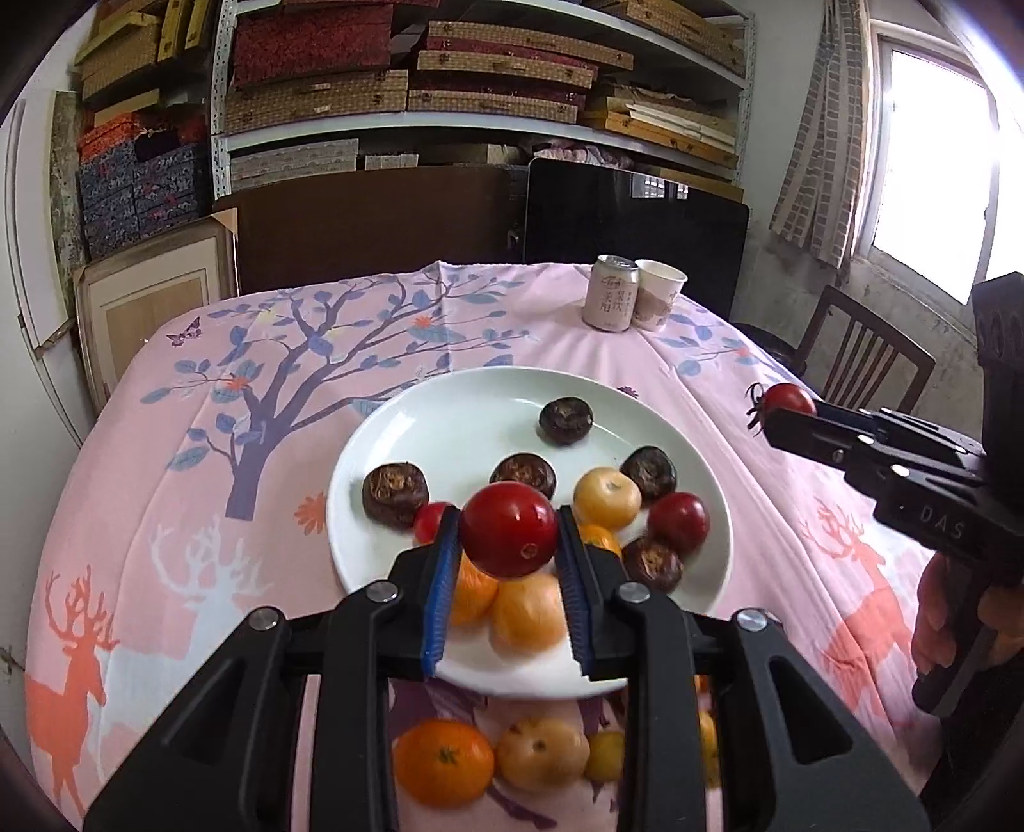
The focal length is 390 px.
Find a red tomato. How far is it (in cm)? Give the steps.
Position in the image: (507, 538)
Endpoints: (460, 535), (557, 525)
Apparent size = sqrt((557 - 460)^2 + (535 - 525)^2) = 98 px
Physical size ≈ 2.8 cm
Depth = focal length * physical size / apparent size = 390 * 2.8 / 98 = 11.1 cm
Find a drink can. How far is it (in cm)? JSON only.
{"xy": [612, 301], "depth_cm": 46.9}
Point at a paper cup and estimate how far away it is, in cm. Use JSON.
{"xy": [658, 293], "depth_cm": 47.0}
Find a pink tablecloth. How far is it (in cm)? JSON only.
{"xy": [192, 448], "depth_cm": 26.2}
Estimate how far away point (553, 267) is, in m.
0.65
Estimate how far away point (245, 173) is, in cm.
78.8
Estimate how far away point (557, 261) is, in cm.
115.5
